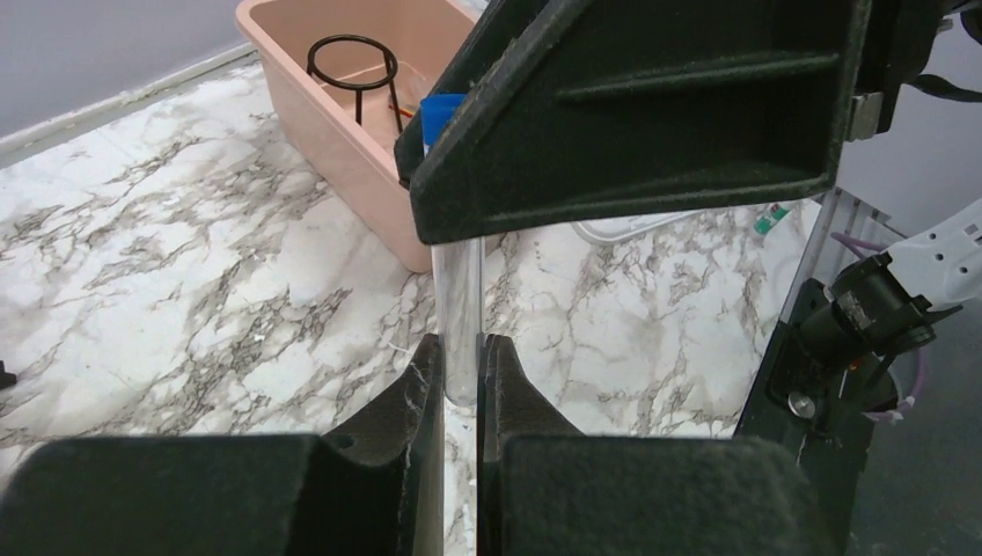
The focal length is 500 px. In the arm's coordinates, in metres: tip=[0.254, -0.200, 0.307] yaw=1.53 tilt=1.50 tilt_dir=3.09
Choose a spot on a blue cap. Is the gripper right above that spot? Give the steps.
Blue cap: at (438, 107)
Going straight down, the gripper lands at: (471, 347)
Gap right in the image ~ -0.018 m
Gap up in the image ~ 0.022 m
Image right, in the arm's axes = (cos(yaw), sin(yaw)) = (cos(1.53), sin(1.53)) = (0.041, 0.999)
Image up, in the arm's axes = (-sin(yaw), cos(yaw)) = (-0.999, 0.041)
Move = gap right * image right + gap up * image up = -0.018 * (0.041, 0.999) + 0.022 * (-0.999, 0.041) = (-0.023, -0.017) m
Target = tip + move = (0.254, -0.200) + (-0.023, -0.017) = (0.231, -0.217) m
Length of the move = sqrt((-0.023)**2 + (-0.017)**2) = 0.029 m
Lined up (within 0.02 m)? 0.029 >= 0.02, so no
